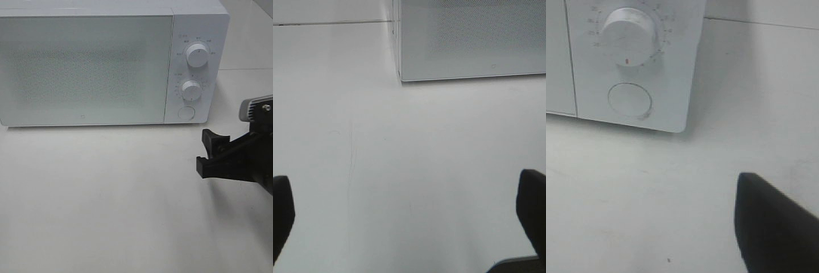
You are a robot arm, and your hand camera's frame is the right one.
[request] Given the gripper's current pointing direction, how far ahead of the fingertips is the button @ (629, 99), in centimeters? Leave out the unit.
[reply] 18.1
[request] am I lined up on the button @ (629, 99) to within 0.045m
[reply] yes
